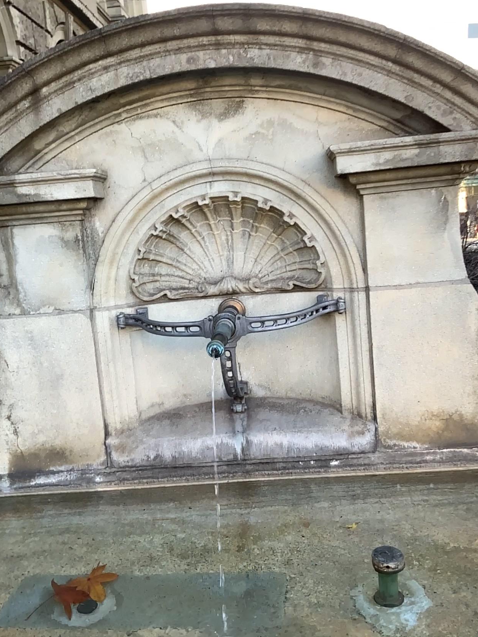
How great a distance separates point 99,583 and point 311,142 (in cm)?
158

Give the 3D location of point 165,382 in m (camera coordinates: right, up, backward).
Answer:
(-0.26, -0.23, -2.15)

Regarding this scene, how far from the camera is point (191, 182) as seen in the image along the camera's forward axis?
1.96 m

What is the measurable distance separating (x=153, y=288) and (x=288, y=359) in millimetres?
529

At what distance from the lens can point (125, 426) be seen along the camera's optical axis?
2.13m

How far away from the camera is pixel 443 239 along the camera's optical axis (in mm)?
1892

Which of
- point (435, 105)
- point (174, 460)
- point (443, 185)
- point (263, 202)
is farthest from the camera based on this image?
point (174, 460)

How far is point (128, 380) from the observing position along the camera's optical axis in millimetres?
2109

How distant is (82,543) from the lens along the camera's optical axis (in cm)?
215

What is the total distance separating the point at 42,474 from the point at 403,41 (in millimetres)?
1837

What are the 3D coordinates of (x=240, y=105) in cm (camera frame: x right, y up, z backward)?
(0, 67, -190)

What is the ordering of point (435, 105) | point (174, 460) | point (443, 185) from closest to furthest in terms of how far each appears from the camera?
point (435, 105), point (443, 185), point (174, 460)

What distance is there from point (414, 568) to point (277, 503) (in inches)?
25.5

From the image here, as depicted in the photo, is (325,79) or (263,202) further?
(263,202)

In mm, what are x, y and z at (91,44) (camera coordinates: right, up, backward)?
(-435, 805, -1774)

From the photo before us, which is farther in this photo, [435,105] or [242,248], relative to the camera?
[242,248]

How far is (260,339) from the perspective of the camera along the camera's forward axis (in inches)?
84.2

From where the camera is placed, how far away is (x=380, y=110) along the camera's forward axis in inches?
72.1

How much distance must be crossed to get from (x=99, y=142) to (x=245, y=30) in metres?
0.59

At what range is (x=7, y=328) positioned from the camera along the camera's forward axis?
2.06 m

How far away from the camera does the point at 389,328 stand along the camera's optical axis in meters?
1.97

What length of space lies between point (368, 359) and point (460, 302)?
0.34 m

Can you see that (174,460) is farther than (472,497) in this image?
Yes
